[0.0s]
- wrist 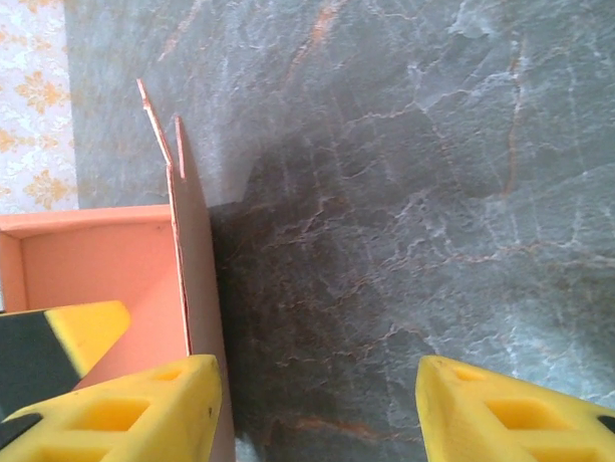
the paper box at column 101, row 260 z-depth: 9 in.
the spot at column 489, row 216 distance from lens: 4 in.
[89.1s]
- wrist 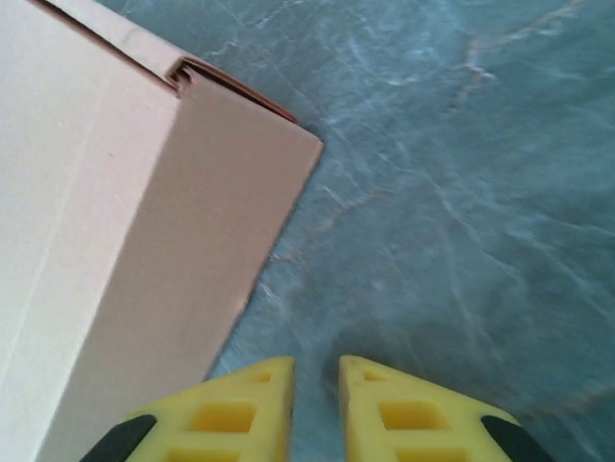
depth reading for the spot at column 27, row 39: 4 in.
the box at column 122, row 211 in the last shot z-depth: 3 in.
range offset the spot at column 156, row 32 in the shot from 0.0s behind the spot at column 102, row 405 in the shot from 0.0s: 9 in.
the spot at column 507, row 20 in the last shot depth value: 3 in.
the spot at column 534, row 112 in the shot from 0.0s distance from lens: 4 in.
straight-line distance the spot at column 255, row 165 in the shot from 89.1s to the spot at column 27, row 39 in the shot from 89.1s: 3 in.
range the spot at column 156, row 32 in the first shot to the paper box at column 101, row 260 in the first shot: 7 in.
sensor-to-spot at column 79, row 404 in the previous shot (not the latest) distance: 3 in.
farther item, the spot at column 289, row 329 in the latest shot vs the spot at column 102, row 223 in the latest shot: The spot at column 289, row 329 in the latest shot.
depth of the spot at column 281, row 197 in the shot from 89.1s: 4 in.
